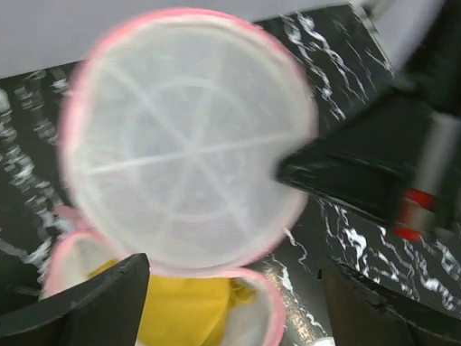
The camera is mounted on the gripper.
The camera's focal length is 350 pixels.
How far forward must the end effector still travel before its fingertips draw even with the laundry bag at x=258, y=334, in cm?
3.8 centimeters.
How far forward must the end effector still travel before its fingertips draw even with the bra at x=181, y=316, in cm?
5.3 centimeters.
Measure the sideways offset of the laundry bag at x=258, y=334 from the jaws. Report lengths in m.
0.016 meters to the right.
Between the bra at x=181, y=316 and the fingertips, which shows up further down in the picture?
The bra at x=181, y=316.
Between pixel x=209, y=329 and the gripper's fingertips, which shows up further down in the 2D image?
Pixel x=209, y=329.
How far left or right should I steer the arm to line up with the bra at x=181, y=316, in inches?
2.0 inches to the left.
